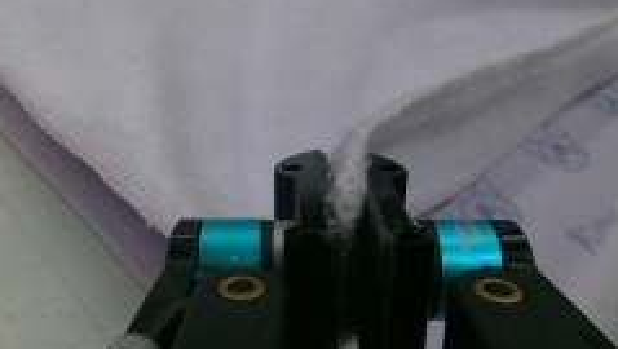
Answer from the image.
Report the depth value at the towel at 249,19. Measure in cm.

It's about 21.5 cm away.

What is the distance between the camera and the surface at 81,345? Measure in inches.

The depth is 4.8 in.

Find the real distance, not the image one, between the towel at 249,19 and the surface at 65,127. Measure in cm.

It's about 9.9 cm.

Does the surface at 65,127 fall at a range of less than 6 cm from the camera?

no

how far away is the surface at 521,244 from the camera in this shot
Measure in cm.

8.3 cm from the camera.

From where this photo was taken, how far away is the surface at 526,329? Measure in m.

Around 0.066 m.

